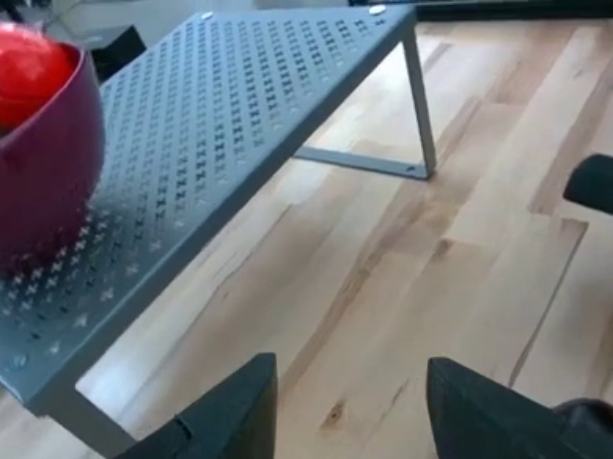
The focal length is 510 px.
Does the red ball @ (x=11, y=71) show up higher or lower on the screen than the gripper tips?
higher
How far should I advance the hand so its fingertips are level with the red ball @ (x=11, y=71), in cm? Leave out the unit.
15.8
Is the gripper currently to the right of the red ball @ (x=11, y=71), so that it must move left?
yes
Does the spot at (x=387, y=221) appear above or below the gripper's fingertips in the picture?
above
